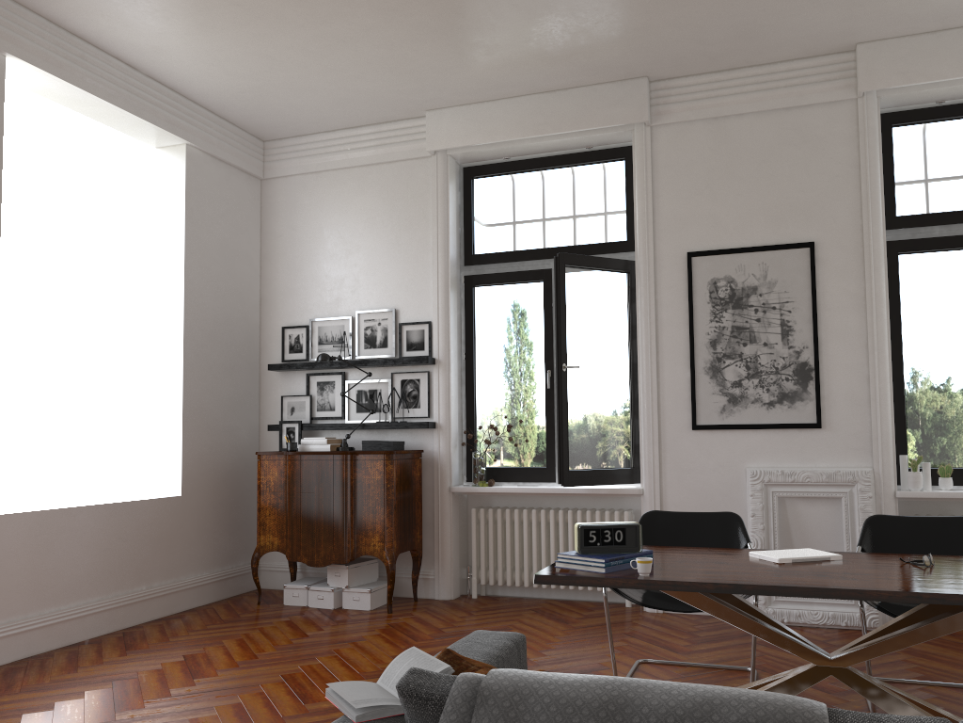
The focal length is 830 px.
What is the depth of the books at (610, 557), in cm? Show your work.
Endpoints: (556, 558), (652, 556)
Actual size ~ 40.8 cm
Apparent size = sqrt((652 - 556)**2 + (558 - 556)**2) = 96 px
Depth = focal length * actual size / apparent size = 830 * 40.8 / 96 = 352.8 cm
